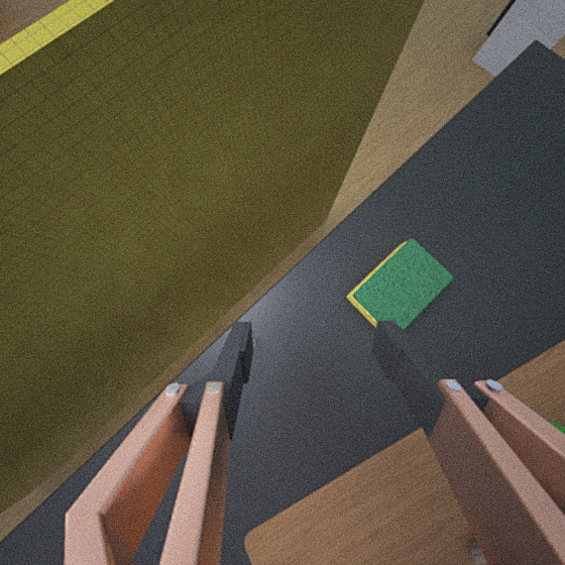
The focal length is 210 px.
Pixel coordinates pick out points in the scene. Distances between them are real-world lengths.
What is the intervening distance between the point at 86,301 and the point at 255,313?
28.2 centimetres

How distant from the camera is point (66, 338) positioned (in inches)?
14.00

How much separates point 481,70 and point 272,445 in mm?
2372

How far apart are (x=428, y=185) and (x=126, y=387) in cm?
111.8

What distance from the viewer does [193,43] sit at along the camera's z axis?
186 mm

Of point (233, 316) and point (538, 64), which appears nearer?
point (538, 64)

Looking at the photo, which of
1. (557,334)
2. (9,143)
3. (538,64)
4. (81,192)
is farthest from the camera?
(538,64)

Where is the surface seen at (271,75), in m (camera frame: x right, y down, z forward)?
(-0.013, -0.261, 0.266)

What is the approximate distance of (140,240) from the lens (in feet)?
1.03

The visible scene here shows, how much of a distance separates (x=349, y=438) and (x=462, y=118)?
17.10 inches

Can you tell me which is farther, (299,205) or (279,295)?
(299,205)

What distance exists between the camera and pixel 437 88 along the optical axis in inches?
54.09

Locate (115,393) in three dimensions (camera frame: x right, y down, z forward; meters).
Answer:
(-0.621, 0.415, 0.786)

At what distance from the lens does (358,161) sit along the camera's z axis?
128.7 centimetres

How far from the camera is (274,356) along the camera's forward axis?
0.785ft

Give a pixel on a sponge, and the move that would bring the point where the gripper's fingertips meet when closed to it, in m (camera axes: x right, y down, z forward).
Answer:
(401,286), offset (0.108, -0.029, 0.100)

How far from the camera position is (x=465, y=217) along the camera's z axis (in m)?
0.27

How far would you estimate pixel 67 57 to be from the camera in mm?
143
